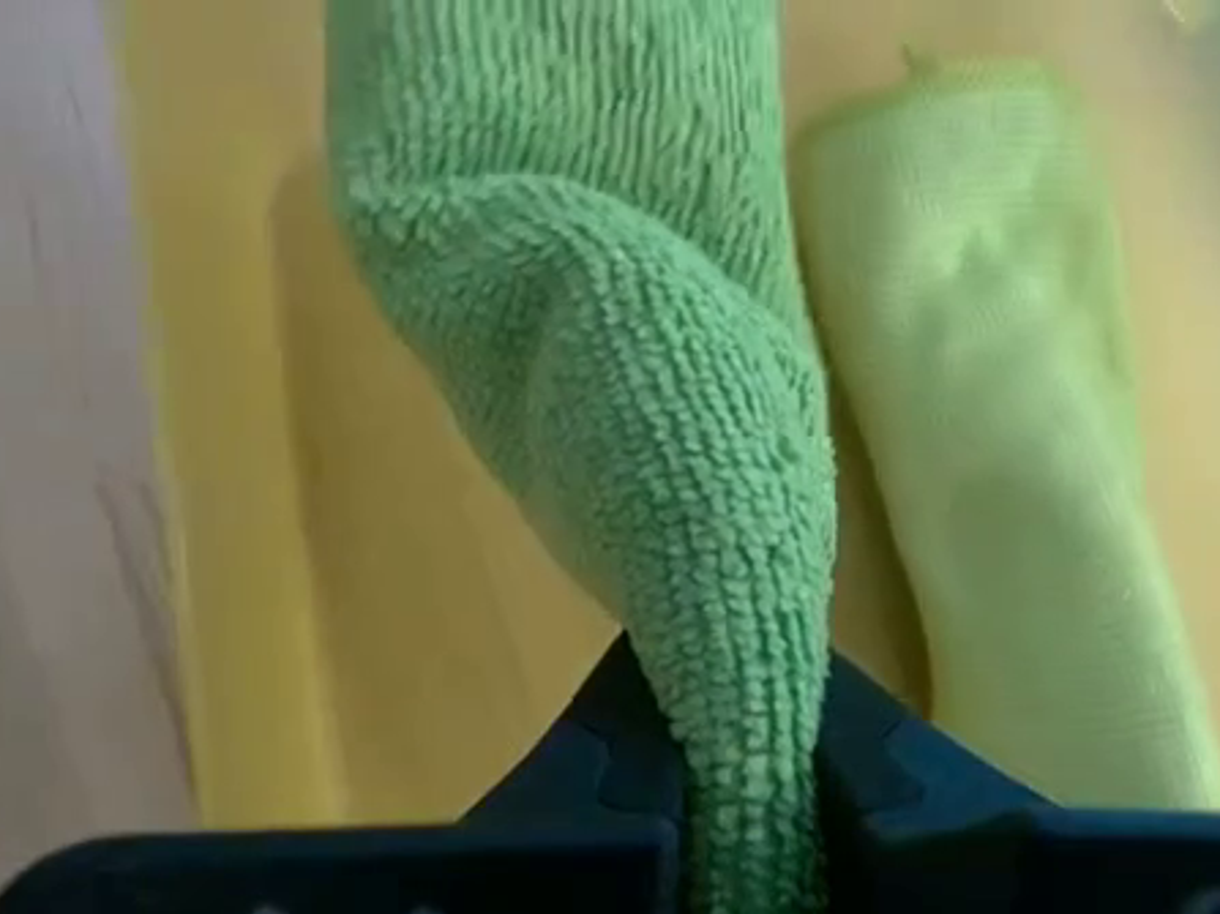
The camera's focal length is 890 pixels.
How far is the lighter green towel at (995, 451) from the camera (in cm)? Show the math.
True size ≈ 4.8 cm
Opposite edges: (878, 476), (1134, 423)
Size in the image = √((1134 − 878)² + (476 − 423)²) = 261 px
Depth = focal length × true size / size in the image = 890 × 4.8 / 261 = 16.4 cm
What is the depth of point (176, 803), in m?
0.130
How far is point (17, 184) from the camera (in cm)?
14.1
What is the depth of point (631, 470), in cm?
8.0
